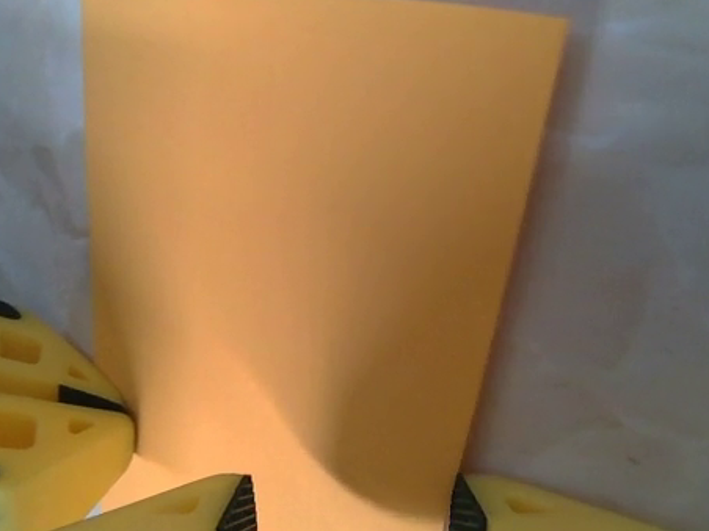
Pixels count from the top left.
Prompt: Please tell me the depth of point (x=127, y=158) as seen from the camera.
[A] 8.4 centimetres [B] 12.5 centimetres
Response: B

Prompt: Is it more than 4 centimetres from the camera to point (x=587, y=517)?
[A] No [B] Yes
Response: B

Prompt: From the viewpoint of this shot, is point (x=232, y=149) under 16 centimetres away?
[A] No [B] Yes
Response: B

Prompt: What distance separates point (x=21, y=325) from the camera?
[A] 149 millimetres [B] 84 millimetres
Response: A

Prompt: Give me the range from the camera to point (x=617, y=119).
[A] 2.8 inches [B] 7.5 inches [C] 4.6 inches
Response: A

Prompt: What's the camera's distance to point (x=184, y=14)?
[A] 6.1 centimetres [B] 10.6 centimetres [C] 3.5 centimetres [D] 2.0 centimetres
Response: B

